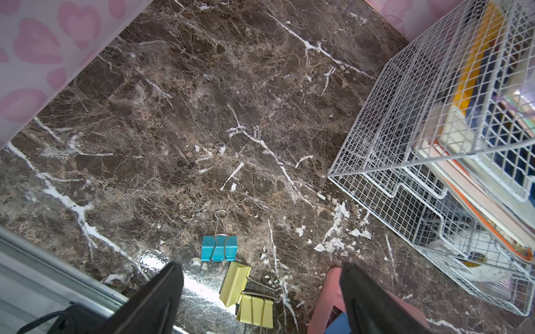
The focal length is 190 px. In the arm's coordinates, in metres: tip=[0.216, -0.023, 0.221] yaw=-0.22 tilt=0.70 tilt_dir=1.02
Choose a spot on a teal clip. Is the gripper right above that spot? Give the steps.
Teal clip: pixel (219, 248)
Spot straight below the gripper: (226, 225)
Gap right in the image ≈ -0.010 m
Gap up in the image ≈ -0.027 m
Image right, in the arm's axes = (cos(yaw), sin(yaw)) = (cos(-0.22), sin(-0.22)) = (0.976, -0.218)
Image up, in the arm's axes = (-sin(yaw), cos(yaw)) = (0.218, 0.976)
Move = gap right × image right + gap up × image up = -0.010 × (0.976, -0.218) + (-0.027) × (0.218, 0.976) = (-0.016, -0.024) m
Target = tip + move = (0.216, -0.023) + (-0.016, -0.024) = (0.200, -0.047) m
Length of the move = √((-0.016)² + (-0.024)²) = 0.029 m
Lined up (within 0.02 m)? 0.029 ≥ 0.02, so no
